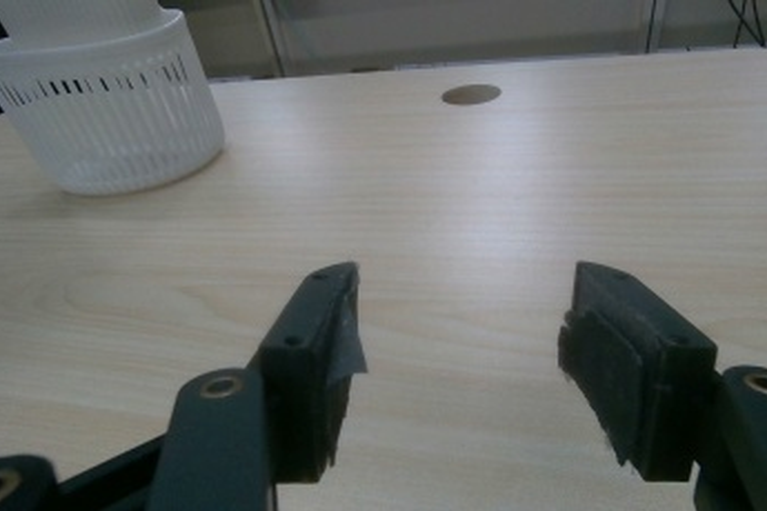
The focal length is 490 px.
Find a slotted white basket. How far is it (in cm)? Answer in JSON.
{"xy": [94, 105], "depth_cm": 29.9}
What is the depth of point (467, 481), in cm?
14.8
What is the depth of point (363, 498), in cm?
14.8
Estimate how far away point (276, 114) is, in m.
0.432
